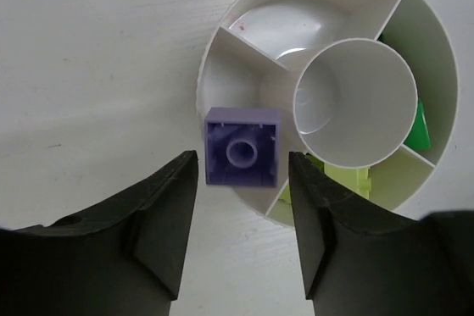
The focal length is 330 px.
1. What's the straight-line gap from fingertip to the purple brick located at (242, 146)? Report lengths in inches. Tell me briefly.
It measures 0.6 in.
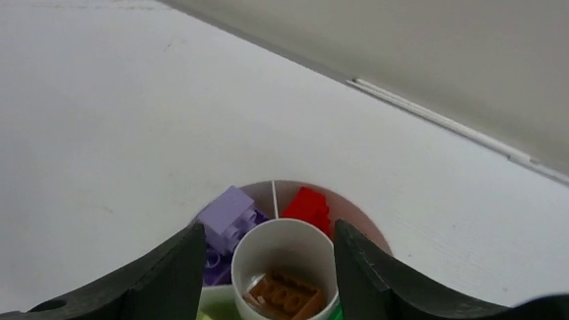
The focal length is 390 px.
2. What's the straight-line gap from fingertip to the dish located at (366, 220)? Report lengths in inches. Tell me briefly.
It measures 5.2 in.
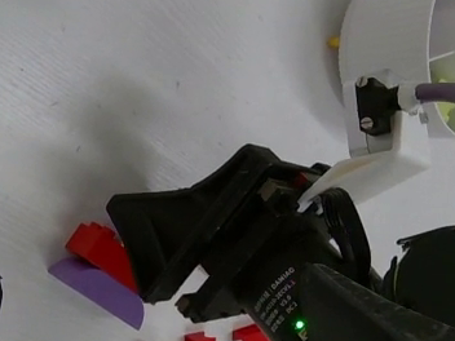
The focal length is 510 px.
3. What's the straight-line gap from fingertip to the dish located at (415, 8)? Report lengths in inches. Tell me briefly.
It measures 12.7 in.
